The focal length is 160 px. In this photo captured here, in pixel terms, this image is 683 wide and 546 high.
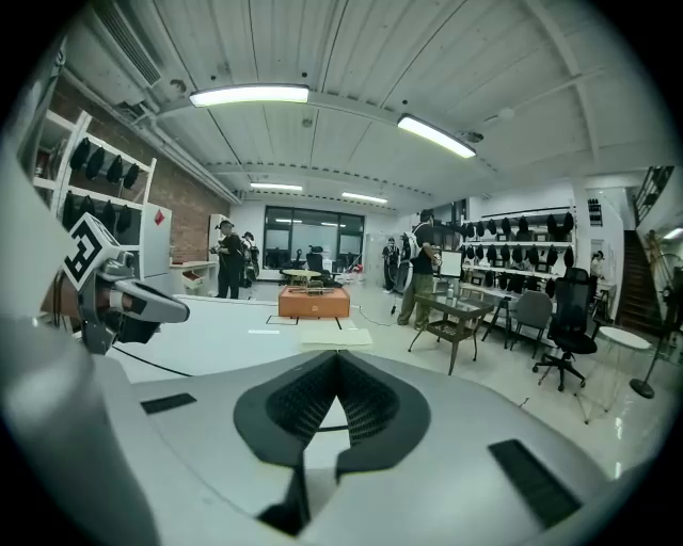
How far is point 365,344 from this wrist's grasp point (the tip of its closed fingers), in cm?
27.0

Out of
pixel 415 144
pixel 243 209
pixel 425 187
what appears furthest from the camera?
pixel 243 209

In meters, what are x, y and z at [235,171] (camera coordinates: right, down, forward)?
(-2.206, -2.103, 2.690)

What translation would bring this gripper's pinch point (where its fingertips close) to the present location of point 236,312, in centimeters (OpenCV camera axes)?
(-35.6, 9.1, 38.8)

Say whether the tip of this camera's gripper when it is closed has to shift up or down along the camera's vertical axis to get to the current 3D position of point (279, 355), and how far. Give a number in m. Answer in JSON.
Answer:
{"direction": "down", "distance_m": 0.127}

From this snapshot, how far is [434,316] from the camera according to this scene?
107.27 inches

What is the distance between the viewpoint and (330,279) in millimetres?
2994

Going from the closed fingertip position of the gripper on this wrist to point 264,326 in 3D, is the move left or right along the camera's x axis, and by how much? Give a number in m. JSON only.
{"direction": "left", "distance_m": 0.215}

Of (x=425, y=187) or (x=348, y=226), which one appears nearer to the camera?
(x=425, y=187)

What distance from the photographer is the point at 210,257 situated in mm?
3333

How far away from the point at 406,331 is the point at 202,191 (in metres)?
4.878

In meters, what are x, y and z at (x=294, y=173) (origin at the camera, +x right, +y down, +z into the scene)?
(-0.987, -2.071, 3.014)

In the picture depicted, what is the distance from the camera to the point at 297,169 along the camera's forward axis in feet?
9.877

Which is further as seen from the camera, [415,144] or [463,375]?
[415,144]

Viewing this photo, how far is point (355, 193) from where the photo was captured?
369.7 centimetres

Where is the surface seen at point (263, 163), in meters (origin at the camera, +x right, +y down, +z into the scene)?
(-1.625, -2.257, 2.805)

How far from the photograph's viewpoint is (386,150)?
2.330 m

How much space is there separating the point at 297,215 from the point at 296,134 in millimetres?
2658

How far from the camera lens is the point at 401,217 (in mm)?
5110

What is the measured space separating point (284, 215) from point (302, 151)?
2.304m

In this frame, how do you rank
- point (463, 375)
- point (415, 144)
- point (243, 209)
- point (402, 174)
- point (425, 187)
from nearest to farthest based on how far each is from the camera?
1. point (463, 375)
2. point (415, 144)
3. point (402, 174)
4. point (425, 187)
5. point (243, 209)

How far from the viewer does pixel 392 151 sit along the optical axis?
233.5 centimetres

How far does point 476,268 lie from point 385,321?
1829mm

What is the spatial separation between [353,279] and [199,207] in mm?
4591

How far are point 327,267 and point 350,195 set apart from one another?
6.974ft

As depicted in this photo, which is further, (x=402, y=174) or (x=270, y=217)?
(x=270, y=217)

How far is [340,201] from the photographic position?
15.643 feet
